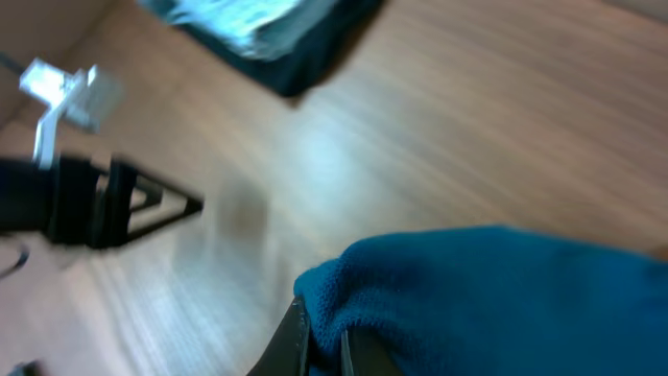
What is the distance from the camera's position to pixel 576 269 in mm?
289

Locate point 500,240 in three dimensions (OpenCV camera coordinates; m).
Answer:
(0.156, 0.049, 0.310)

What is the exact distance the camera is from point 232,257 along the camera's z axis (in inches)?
14.84

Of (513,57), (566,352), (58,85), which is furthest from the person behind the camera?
(513,57)

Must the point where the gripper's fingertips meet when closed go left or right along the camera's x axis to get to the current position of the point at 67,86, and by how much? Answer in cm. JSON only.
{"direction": "left", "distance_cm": 18.7}

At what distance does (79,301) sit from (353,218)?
14.27 inches

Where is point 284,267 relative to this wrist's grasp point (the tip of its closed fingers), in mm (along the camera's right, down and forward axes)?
(-49, 50, 262)

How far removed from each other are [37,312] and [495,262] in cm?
55.4

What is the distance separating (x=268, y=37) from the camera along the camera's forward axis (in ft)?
1.235

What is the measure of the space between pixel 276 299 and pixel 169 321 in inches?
5.20

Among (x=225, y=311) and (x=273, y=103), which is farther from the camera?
(x=273, y=103)

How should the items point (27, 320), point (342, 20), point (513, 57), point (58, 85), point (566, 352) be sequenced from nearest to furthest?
point (58, 85) → point (566, 352) → point (513, 57) → point (342, 20) → point (27, 320)

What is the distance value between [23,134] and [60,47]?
0.162 metres

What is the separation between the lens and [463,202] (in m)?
0.324

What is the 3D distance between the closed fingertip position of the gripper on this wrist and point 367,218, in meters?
0.254

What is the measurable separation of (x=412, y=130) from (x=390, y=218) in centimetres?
9.8

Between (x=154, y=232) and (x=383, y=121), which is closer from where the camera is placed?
(x=154, y=232)

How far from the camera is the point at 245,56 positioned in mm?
402

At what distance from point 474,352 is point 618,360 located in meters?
0.105

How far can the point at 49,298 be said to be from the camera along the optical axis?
0.436m

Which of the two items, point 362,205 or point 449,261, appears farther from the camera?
point 362,205

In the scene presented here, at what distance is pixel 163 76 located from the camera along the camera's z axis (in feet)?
1.608

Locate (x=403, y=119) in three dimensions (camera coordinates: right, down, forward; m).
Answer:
(0.078, -0.073, 0.366)

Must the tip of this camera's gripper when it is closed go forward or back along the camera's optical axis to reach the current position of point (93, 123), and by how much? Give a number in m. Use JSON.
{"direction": "forward", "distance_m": 0.155}

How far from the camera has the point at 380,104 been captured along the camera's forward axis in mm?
379

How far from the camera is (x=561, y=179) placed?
12.03 inches

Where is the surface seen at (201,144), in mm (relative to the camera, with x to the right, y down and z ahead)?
(-165, -54, 434)
